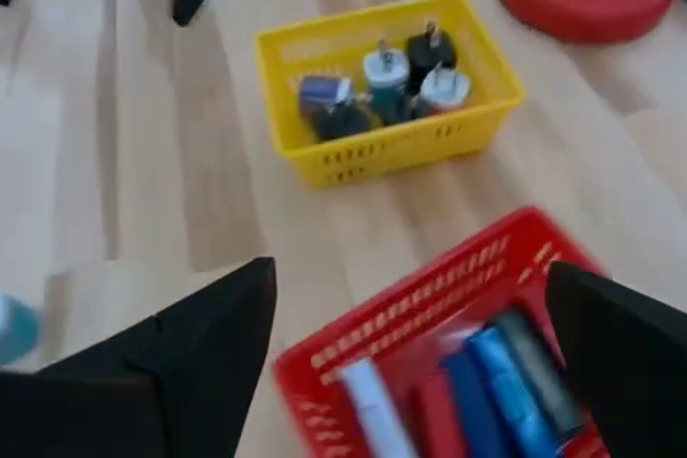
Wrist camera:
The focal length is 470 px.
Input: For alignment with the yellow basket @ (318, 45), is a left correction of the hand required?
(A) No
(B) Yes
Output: (B) Yes
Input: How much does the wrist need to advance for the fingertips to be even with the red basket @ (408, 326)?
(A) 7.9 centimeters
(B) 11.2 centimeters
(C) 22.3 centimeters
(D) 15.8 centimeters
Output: (B) 11.2 centimeters
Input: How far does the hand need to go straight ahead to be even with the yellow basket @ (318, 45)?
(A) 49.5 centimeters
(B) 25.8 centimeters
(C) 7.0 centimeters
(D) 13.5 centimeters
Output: (B) 25.8 centimeters
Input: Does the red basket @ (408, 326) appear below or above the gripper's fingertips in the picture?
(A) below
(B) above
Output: (A) below
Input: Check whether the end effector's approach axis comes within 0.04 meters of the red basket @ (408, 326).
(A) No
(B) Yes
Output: (A) No
